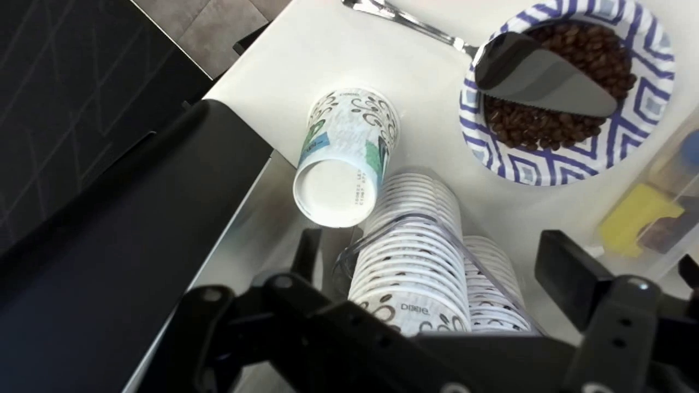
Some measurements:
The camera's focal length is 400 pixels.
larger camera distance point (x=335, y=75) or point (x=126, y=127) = point (x=126, y=127)
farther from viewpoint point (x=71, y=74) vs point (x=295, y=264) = point (x=71, y=74)
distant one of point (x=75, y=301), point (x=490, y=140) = point (x=490, y=140)
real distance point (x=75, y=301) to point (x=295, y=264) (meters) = 0.141
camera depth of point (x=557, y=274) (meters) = 0.144
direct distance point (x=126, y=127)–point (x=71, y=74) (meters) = 0.225
